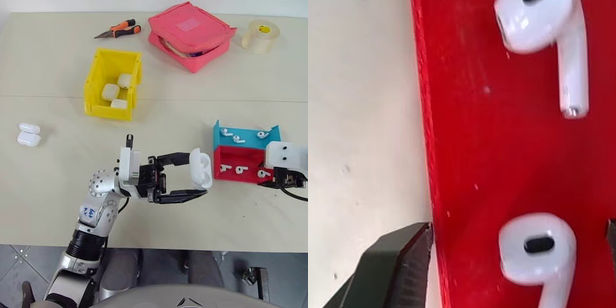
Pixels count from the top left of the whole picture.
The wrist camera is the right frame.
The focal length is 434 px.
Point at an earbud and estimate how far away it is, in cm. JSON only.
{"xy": [538, 260], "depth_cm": 10.4}
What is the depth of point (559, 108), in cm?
11.0
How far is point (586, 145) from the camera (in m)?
0.112
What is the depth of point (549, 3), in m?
0.094
